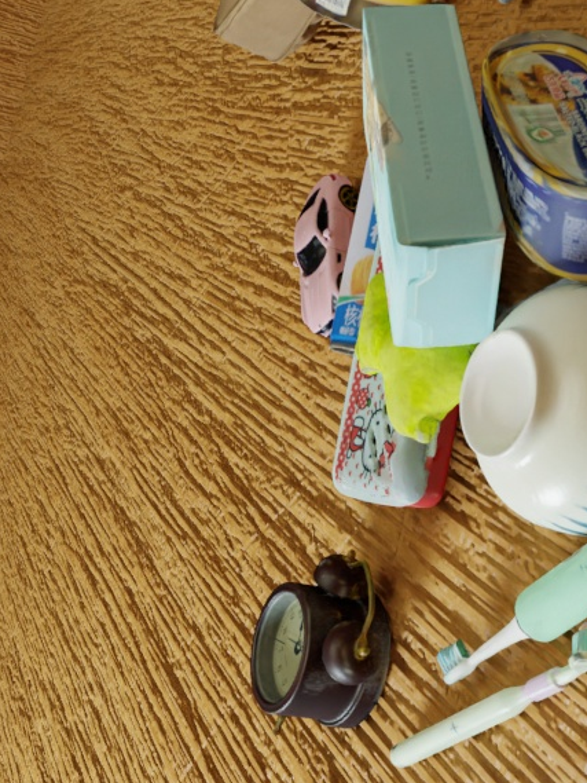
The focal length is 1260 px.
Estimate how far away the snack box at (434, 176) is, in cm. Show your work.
Edge pixels: (413, 5), (454, 346)
True size ≈ 17.0 cm
Size in pixels = √((454 − 413)² + (346 − 5)²) = 343 px
Depth = focal length × true size / size in pixels = 1260 × 17.0 / 343 = 62.4 cm
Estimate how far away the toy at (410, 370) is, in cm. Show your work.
Edge pixels: (380, 271), (426, 443)
True size ≈ 9.1 cm
Size in pixels = √((426 − 380)² + (443 − 271)²) = 178 px
Depth = focal length × true size / size in pixels = 1260 × 9.1 / 178 = 64.4 cm
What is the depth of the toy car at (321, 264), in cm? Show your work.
Edge pixels: (339, 173), (308, 329)
True size ≈ 11.3 cm
Size in pixels = √((339 − 308)² + (329 − 173)²) = 159 px
Depth = focal length × true size / size in pixels = 1260 × 11.3 / 159 = 89.5 cm
